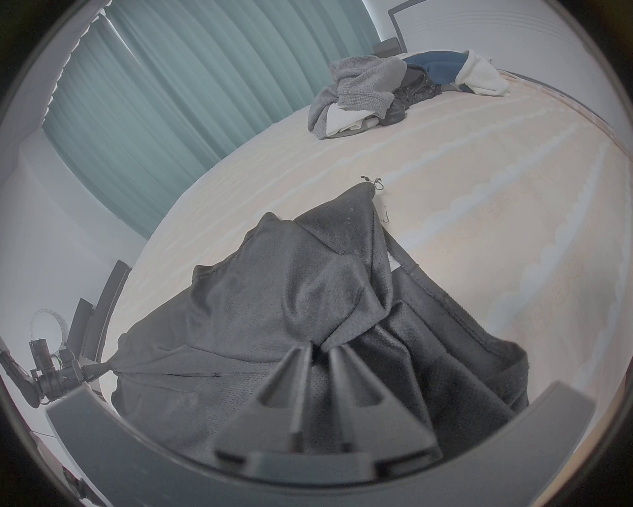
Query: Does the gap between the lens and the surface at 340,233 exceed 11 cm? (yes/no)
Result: Yes.
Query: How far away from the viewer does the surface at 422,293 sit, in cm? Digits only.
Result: 9.2
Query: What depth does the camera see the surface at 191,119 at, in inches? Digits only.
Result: 38.7
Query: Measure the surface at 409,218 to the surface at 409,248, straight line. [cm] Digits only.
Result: 2.9
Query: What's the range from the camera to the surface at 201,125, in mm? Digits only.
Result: 1052
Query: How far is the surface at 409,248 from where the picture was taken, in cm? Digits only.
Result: 11.4
